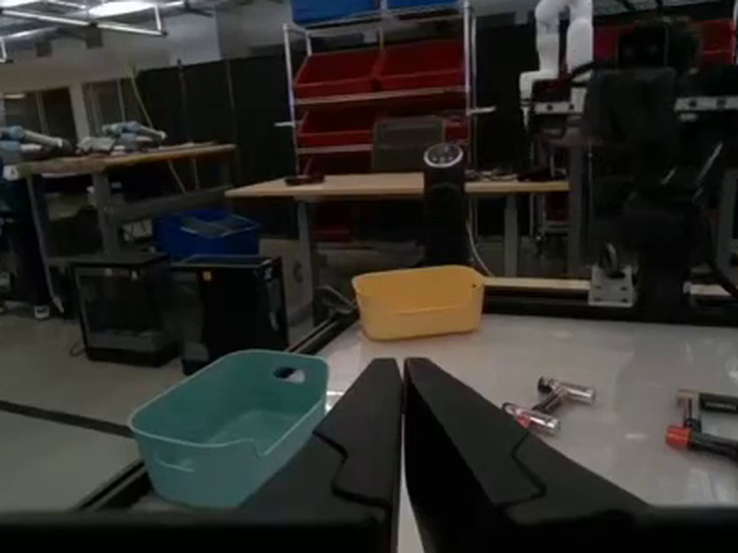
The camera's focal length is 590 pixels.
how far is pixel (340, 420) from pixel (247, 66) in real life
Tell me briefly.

~4.90 metres

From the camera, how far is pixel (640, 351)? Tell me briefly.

Maybe 0.62 metres.

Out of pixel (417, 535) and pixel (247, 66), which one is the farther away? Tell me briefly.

The more distant is pixel (247, 66).

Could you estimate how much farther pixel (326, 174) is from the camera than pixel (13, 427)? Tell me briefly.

About 1.81 metres further away.

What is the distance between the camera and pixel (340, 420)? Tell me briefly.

Close to 0.08 metres.

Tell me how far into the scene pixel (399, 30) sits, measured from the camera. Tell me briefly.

Estimated at 4.05 metres.

